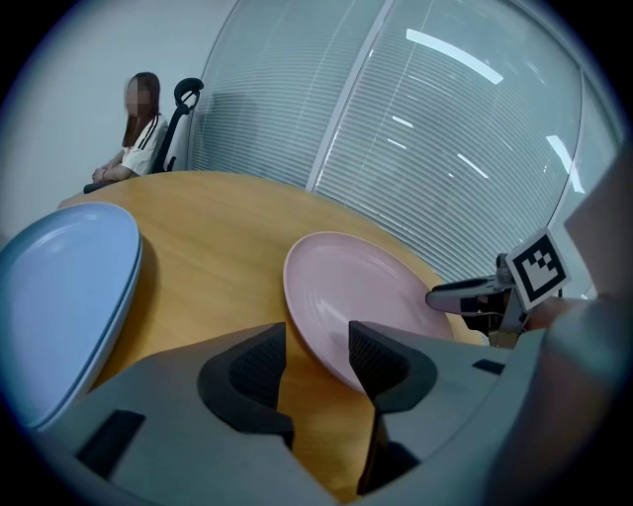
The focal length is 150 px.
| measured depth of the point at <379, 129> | 468 mm |
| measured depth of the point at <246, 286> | 155 mm |
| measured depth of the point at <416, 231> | 570 mm |
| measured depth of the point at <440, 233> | 531 mm |
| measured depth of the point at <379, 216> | 610 mm |
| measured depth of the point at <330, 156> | 580 mm |
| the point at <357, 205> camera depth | 626 mm |
